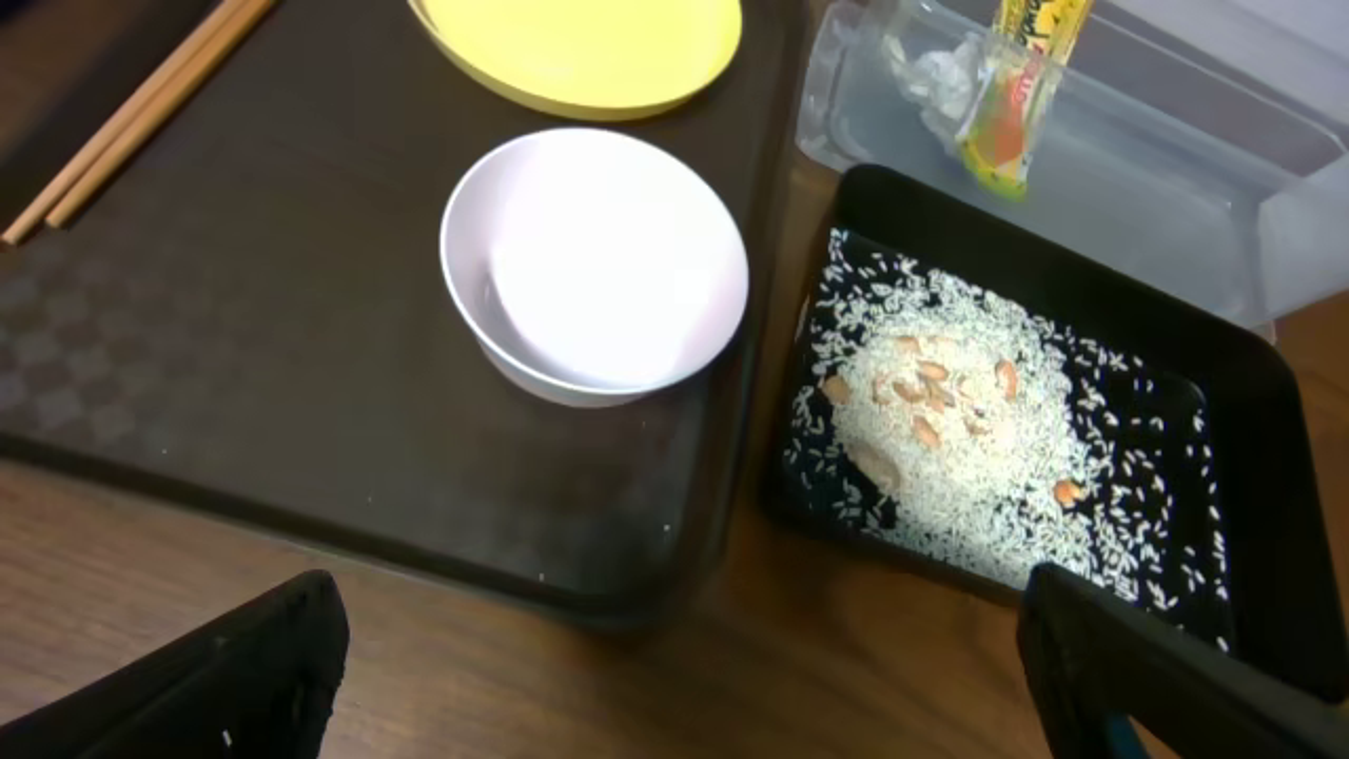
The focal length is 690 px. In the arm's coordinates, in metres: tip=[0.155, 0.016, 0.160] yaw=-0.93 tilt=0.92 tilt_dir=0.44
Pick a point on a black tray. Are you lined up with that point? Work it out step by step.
Black tray: at (245, 370)
Going straight down, the gripper lands at: (544, 679)
Error right in the picture: about -0.122 m
Error up in the picture: about 0.105 m
Picture right, in the arm's axes = (cos(yaw), sin(yaw)) = (cos(-0.93), sin(-0.93)) = (0.598, -0.802)
Picture up, in the arm's axes = (-sin(yaw), cos(yaw)) = (0.802, 0.598)
Move = error right * picture right + error up * picture up = -0.122 * (0.598, -0.802) + 0.105 * (0.802, 0.598) = (0.011, 0.161) m
New position = tip + move = (0.155, 0.016) + (0.011, 0.161) = (0.166, 0.177) m
Distance to move = sqrt(0.011^2 + 0.161^2) = 0.161 m
Lined up (within 0.02 m)? 0.161 >= 0.02, so no
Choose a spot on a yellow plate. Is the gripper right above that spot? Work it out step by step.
Yellow plate: at (593, 60)
Going straight down, the gripper lands at: (544, 679)
Error right in the picture: about -0.003 m
Error up in the picture: about 0.304 m
Picture right, in the arm's axes = (cos(yaw), sin(yaw)) = (cos(-0.93), sin(-0.93)) = (0.598, -0.802)
Picture up, in the arm's axes = (-sin(yaw), cos(yaw)) = (0.802, 0.598)
Move = error right * picture right + error up * picture up = -0.003 * (0.598, -0.802) + 0.304 * (0.802, 0.598) = (0.242, 0.184) m
New position = tip + move = (0.155, 0.016) + (0.242, 0.184) = (0.397, 0.200) m
Distance to move = sqrt(0.242^2 + 0.184^2) = 0.304 m
Lined up (within 0.02 m)? 0.304 >= 0.02, so no
